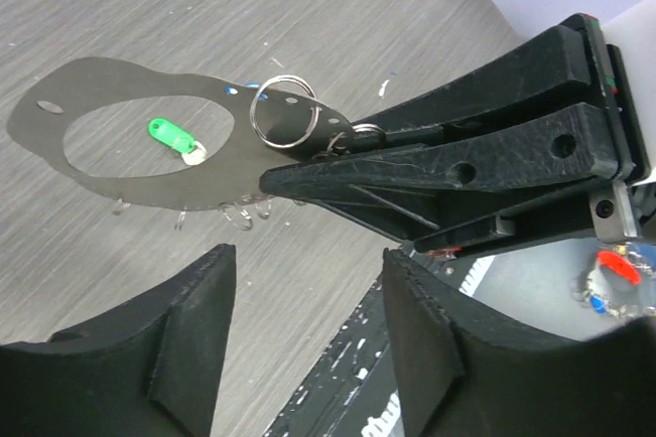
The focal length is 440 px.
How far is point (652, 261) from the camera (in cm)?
77.4
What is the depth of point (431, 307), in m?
0.087
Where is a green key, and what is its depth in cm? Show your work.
Position in the image: (164, 130)
Edge pixels: (149, 122), (194, 149)
Apparent span = √((194 - 149)² + (149 - 122)²) = 52 px
Real span ≈ 5.2 cm
Depth = focal length · real span / apparent span = 440 · 5.2 / 52 = 44.0 cm
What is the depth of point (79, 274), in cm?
39.6
